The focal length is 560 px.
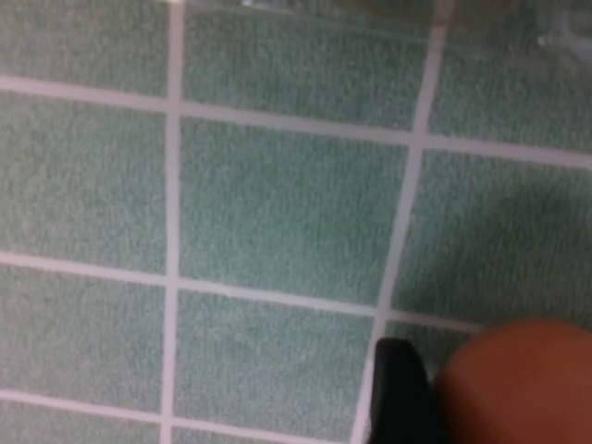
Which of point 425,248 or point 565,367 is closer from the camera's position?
point 565,367

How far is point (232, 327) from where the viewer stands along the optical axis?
13.1 centimetres

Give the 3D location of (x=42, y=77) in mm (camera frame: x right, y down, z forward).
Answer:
(-49, -31, 110)

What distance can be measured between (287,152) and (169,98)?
0.99 inches

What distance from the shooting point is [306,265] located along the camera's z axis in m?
0.123

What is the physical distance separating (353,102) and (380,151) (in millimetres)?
11

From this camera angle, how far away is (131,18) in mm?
105

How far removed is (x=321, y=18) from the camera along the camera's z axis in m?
0.102

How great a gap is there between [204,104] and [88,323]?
0.061 metres

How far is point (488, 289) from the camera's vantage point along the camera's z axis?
12.2 centimetres

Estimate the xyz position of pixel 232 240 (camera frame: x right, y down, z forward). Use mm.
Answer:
(-13, 1, 121)

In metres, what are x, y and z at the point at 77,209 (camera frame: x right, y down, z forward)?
(-0.047, -0.005, 0.121)

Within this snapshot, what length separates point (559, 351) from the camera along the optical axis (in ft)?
0.329

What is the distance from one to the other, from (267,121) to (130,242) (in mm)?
41

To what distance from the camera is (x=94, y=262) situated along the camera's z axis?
12.6 centimetres

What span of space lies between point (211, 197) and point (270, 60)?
3.1 cm

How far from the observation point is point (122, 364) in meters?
0.137

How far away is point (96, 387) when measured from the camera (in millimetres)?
141

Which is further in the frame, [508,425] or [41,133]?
[41,133]

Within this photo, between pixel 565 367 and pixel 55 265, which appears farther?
pixel 55 265

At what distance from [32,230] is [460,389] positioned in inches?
3.73
